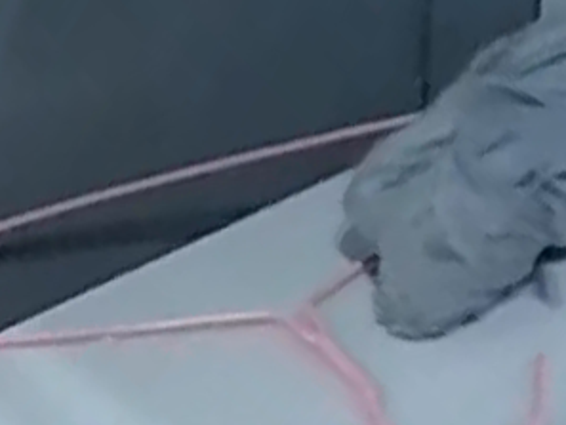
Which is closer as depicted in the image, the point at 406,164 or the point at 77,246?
the point at 406,164

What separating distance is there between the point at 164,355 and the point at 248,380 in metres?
0.035

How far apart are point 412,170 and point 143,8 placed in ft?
0.690

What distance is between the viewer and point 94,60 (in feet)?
1.961

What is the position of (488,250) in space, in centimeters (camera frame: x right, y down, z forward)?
(6.8, 1.3, 42.8)

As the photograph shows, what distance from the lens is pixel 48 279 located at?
22.11 inches

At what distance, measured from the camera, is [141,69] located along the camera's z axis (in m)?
0.636

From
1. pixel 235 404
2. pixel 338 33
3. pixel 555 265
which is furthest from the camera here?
pixel 338 33

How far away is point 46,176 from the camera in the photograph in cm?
62.0

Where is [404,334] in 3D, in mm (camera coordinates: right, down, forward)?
(42, 42, 439)

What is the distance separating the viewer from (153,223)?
0.574 metres

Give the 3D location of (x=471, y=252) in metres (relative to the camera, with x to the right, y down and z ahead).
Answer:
(0.062, 0.014, 0.426)

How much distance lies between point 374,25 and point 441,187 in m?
0.333

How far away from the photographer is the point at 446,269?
44.0cm

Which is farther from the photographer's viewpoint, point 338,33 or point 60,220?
point 338,33

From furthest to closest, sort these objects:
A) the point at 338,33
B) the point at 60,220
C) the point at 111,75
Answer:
the point at 338,33 → the point at 111,75 → the point at 60,220

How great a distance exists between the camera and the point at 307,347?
1.457ft

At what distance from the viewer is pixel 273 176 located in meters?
0.590

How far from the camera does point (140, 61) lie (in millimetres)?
630

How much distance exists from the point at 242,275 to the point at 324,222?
44 mm

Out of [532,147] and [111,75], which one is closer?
[532,147]

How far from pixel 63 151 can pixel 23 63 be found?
80 mm

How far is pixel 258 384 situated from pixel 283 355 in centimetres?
1.5
